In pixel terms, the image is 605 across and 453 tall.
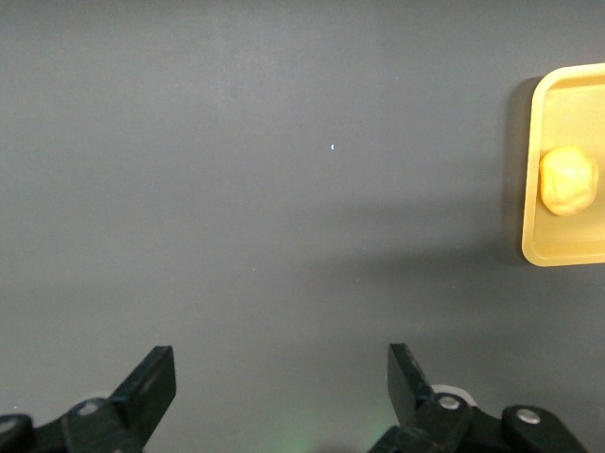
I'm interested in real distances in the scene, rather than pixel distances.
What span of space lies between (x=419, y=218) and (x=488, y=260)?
12.5 centimetres

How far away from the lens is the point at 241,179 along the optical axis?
0.528 meters

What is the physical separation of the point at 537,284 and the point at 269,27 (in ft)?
1.746

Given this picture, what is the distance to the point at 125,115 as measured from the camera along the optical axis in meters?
0.510

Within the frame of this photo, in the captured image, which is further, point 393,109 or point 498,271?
point 498,271

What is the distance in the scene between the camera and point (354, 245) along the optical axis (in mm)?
547

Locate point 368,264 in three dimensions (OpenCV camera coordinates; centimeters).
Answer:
(9.5, 5.2, 55.5)

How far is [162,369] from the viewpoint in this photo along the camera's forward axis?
0.138 m

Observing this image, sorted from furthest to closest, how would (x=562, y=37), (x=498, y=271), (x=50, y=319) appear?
(x=50, y=319)
(x=498, y=271)
(x=562, y=37)

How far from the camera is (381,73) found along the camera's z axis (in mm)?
481

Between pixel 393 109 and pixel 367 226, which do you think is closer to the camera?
pixel 393 109

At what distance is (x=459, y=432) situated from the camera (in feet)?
0.306

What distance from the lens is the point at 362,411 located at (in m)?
0.627

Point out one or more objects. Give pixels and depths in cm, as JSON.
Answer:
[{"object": "tray", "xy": [568, 250], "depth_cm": 51.9}]

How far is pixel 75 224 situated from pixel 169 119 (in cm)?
22.5

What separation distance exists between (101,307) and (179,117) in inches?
13.23

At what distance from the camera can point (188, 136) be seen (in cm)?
51.4

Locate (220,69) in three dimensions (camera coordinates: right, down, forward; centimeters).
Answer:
(-11.4, -21.6, 48.8)
